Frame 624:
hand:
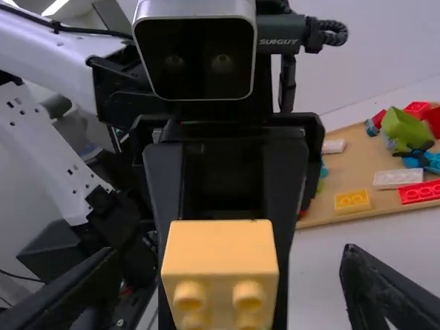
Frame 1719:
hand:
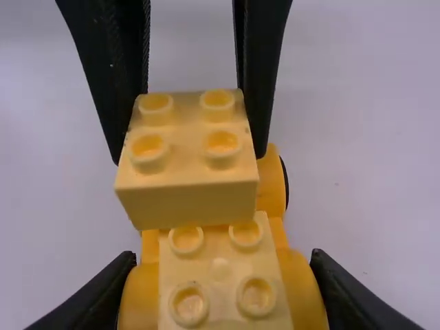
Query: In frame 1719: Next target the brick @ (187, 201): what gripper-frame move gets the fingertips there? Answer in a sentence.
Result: The displacement from the fingertips to the brick @ (187, 201) in the end-effector frame is 0.009 m left, 0.036 m up and 0.014 m back.
